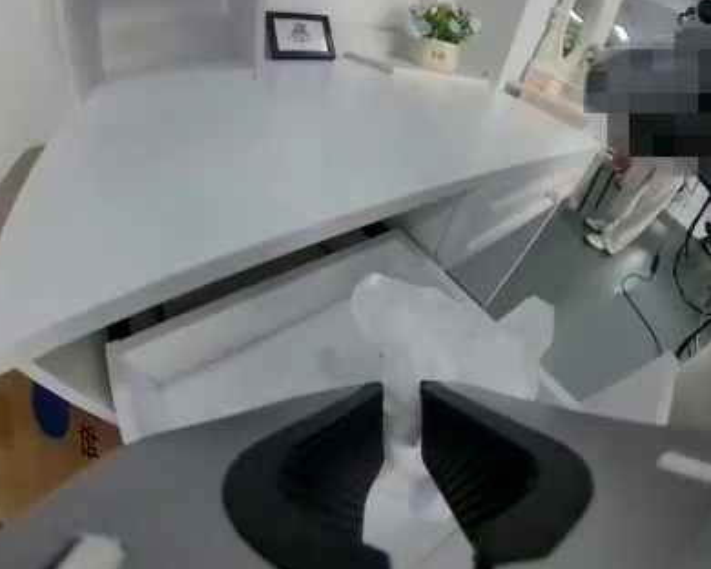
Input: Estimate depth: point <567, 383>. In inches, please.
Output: Approximately 39.1 inches.
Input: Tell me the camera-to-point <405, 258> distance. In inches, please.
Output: Approximately 13.3 inches.
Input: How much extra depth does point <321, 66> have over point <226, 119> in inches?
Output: Approximately 8.4 inches.
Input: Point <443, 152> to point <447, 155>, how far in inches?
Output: Approximately 0.4 inches.
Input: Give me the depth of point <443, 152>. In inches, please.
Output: Approximately 10.1 inches.
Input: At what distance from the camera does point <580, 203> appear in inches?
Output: Approximately 66.6 inches.
